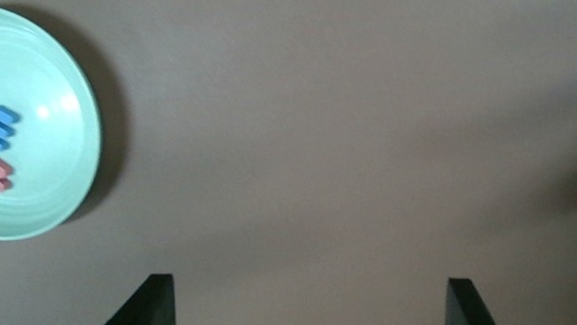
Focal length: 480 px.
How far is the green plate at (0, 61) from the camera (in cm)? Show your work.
True size ~ 18.8 cm
Opposite edges: (21, 17), (21, 237)
Apparent size = 237 - 17 = 220 px
Distance = focal length * true size / apparent size = 480 * 18.8 / 220 = 41.0 cm
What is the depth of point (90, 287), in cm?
44.1
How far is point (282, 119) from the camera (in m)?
0.398
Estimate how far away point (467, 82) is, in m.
0.382
